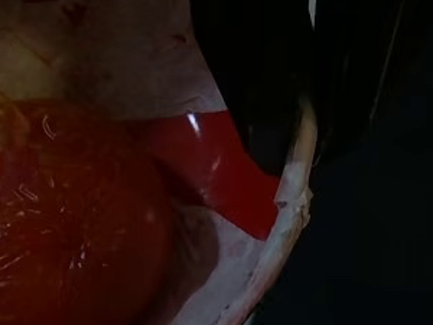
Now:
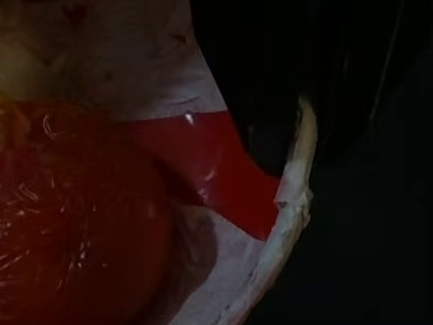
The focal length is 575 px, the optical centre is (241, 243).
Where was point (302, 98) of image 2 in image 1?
on the gripper
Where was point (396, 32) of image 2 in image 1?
on the gripper
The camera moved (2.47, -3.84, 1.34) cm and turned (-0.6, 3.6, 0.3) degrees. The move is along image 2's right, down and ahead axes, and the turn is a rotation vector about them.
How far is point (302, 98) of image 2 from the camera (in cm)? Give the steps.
Match in image 1: it moves with the camera, so can't triangulate
Depth: about 7.1 cm
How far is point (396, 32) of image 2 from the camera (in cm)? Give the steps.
Match in image 1: it moves with the camera, so can't triangulate
Depth: about 6.4 cm
